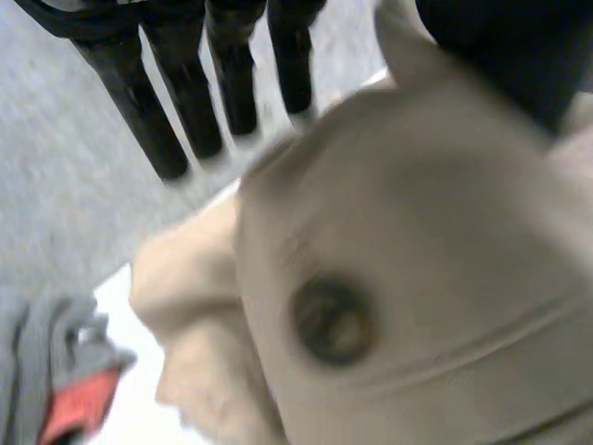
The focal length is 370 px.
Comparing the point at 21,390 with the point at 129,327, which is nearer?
the point at 21,390

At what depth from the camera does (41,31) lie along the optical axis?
20.09 inches

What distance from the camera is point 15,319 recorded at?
0.927 ft

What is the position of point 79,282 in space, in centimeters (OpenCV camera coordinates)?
(-34.7, 9.0, 57.4)

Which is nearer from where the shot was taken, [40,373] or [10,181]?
[40,373]

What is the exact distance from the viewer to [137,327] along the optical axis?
1.203 ft

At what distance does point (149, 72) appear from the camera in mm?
584

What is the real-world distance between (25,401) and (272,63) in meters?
0.63

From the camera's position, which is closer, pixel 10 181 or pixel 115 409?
pixel 115 409

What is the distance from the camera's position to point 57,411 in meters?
0.25

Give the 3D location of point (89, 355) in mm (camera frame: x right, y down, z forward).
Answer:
(-170, 106, 295)

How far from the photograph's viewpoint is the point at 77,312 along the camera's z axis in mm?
352

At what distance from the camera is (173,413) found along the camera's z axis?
0.23 meters

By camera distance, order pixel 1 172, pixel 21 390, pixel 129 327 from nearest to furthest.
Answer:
1. pixel 21 390
2. pixel 129 327
3. pixel 1 172

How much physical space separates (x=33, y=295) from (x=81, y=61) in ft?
1.18

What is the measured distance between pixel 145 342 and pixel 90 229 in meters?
0.32

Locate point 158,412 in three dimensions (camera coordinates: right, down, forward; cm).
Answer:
(-9.3, 12.5, 24.2)

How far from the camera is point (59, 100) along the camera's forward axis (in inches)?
20.89

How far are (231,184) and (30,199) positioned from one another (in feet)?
1.02

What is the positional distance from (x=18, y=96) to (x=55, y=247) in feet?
0.72

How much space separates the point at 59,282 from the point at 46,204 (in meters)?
0.12

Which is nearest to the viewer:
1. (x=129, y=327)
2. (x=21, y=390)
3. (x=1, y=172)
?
(x=21, y=390)

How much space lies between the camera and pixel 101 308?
48.7cm
